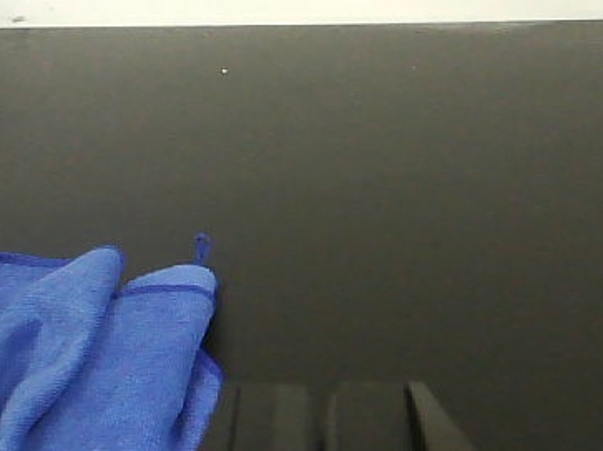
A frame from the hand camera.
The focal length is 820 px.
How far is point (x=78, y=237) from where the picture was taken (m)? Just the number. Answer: 0.480
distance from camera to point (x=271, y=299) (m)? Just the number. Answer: 0.419
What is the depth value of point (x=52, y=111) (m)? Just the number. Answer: 0.645
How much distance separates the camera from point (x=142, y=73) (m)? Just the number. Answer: 0.708
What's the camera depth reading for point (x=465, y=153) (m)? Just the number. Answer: 0.554
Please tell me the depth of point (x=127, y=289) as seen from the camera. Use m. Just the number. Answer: 0.390
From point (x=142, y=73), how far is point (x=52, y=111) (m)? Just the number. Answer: 0.095
